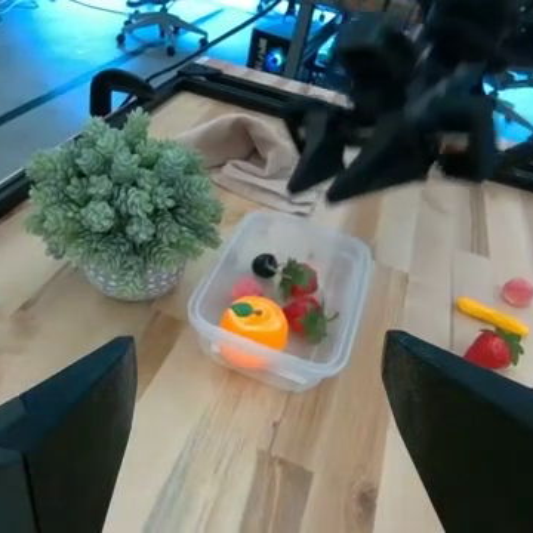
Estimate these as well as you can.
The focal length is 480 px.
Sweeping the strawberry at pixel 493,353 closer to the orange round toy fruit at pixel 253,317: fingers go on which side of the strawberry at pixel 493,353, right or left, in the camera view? Right
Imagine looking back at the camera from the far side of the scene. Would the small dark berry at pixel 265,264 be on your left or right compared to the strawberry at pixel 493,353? Right
